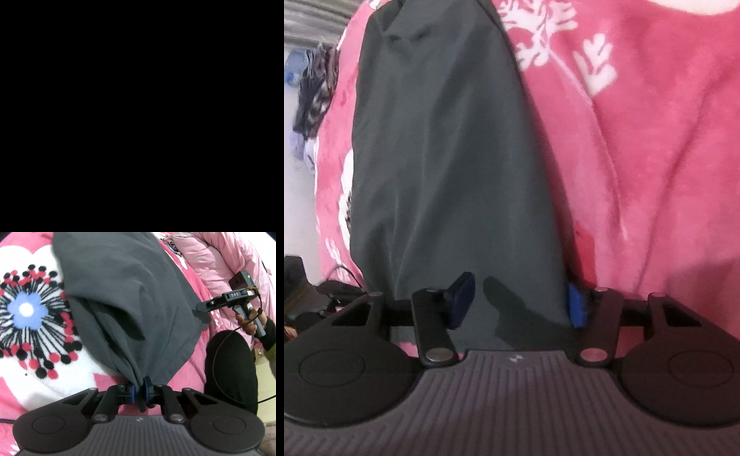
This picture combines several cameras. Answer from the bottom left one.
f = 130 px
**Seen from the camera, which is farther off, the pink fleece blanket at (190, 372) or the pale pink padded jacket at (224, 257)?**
The pale pink padded jacket, by depth.

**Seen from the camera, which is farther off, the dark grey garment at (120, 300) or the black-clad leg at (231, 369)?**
The black-clad leg, by depth.

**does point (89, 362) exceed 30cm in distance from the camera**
no

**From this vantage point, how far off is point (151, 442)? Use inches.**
Around 1.7in.

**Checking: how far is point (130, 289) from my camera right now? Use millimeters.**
Around 142mm.

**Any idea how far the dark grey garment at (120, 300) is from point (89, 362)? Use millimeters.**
Roughly 72mm in a straight line.

